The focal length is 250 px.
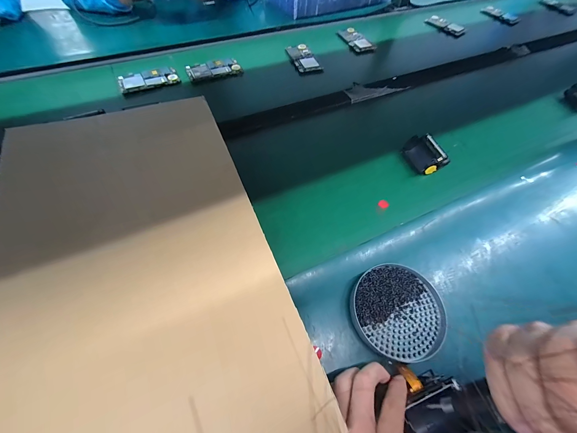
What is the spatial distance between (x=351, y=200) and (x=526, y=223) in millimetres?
288

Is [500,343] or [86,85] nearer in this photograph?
[500,343]

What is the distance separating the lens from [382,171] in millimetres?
461

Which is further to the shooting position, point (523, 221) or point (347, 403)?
point (523, 221)

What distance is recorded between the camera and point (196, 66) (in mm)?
586

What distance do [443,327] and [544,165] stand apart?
41.6cm

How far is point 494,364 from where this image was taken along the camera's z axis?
0.170m

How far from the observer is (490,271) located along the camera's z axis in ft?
1.190

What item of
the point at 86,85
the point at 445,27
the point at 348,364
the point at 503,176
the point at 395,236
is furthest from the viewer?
the point at 445,27

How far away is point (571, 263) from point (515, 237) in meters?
0.086

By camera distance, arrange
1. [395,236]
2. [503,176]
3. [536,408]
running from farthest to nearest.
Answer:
[503,176] → [395,236] → [536,408]

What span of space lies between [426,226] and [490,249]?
96 millimetres

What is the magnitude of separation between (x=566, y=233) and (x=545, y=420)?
16.29 inches

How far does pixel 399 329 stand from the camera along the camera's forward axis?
1.008 feet

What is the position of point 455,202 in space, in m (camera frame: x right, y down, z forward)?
(0.284, -0.023, 0.422)

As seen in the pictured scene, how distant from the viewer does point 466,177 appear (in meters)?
0.457

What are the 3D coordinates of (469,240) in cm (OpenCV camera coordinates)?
(28.1, 3.7, 38.6)

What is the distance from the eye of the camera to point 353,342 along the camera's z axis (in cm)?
30.8

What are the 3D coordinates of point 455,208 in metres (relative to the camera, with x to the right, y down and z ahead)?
(0.278, -0.013, 0.416)

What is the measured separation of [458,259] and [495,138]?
11.69 inches

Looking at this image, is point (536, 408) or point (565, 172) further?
point (565, 172)

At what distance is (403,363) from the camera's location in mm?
290

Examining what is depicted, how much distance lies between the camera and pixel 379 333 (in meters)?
0.303
